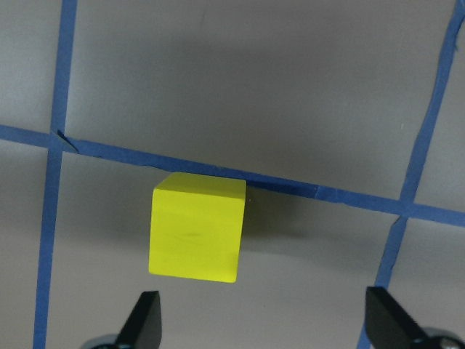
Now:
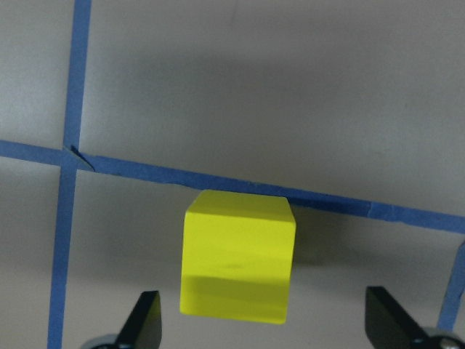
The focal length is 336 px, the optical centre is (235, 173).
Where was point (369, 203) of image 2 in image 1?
[316, 186]
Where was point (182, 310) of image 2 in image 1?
[150, 271]
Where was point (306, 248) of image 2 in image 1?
[262, 224]
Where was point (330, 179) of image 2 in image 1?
[283, 165]
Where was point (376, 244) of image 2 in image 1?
[322, 222]
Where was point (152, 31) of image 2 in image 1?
[130, 31]
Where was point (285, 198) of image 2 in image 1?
[244, 181]
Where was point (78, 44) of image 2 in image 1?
[65, 40]
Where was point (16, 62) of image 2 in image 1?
[8, 54]
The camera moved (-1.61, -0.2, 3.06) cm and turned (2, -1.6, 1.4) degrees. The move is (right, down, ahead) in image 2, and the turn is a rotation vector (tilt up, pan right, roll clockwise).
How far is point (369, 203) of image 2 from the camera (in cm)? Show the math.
Same point in image 1: (316, 186)
Lens distortion: small
With the camera's turn undone = (316, 186) rotated by (-2, 1.6, -1.4) degrees = (327, 196)
Parallax in x = 327 - 369 = -42 px
Pixels from centre = 327 - 235 = 92 px
Depth = (focal length * move right - pixels from centre * move ahead) / parallax = (336 * (-1.61) - 92 * 3.06) / (-42) = (-540.96 - 281.52) / (-42) = -822.48 / (-42) = 19.6 cm
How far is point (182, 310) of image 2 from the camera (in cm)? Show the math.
Same point in image 1: (150, 271)
Lens distortion: small
With the camera's turn undone = (150, 271) rotated by (-2, 1.6, -1.4) degrees = (162, 285)
Parallax in y = 285 - 310 = -25 px
Pixels from centre = 285 - 173 = 112 px
Depth = (focal length * move down - pixels from centre * move ahead) / parallax = (336 * (-0.2) - 112 * 3.06) / (-25) = (-67.2 - 342.72) / (-25) = -409.92 / (-25) = 16.4 cm
